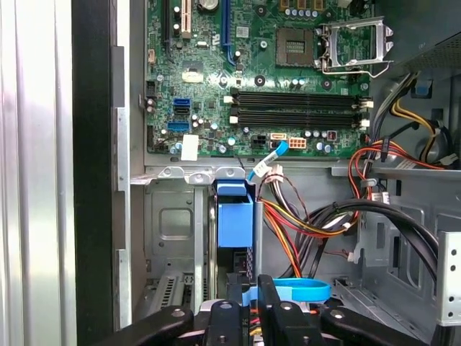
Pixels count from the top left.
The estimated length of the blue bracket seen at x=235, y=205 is 4.0 cm.
